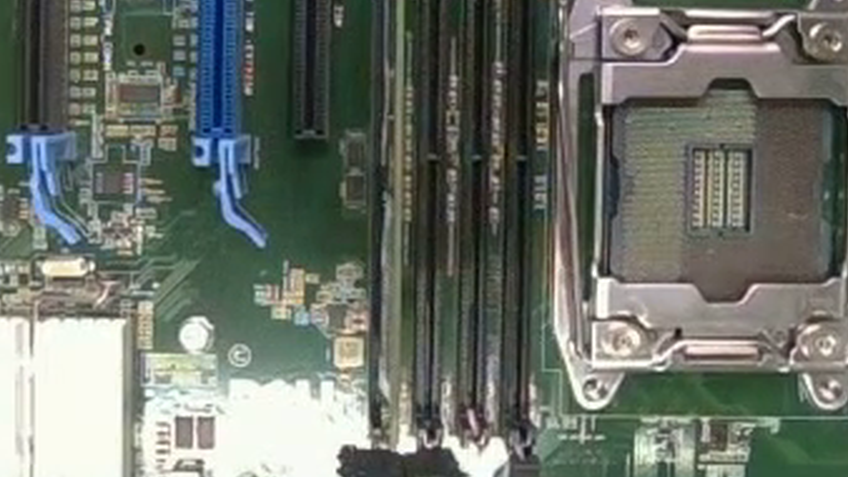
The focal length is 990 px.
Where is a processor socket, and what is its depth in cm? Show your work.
Position in the image: (726, 239)
Opposite edges: (730, 11), (730, 370)
Span in pixels = 370 - 11 = 359 px
Real span ~ 8.3 cm
Depth = focal length * real span / span in pixels = 990 * 8.3 / 359 = 22.9 cm
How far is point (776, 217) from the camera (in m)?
0.230
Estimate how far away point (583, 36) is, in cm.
22.9
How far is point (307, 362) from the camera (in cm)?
23.1
